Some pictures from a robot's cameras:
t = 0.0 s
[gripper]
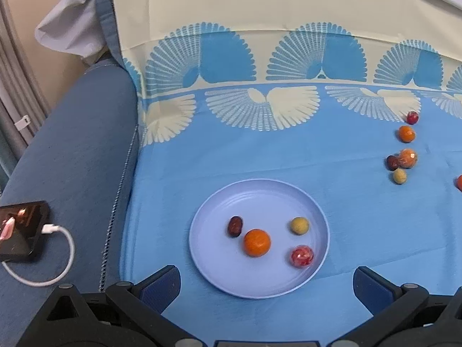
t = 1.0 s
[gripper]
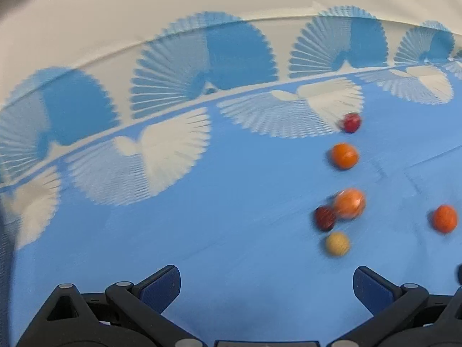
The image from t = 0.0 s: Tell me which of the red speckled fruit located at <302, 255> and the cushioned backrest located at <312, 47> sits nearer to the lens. red speckled fruit
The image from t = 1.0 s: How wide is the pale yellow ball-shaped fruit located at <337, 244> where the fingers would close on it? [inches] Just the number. 1.1
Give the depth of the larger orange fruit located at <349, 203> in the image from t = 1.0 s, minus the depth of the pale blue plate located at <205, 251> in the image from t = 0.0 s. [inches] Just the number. -2.6
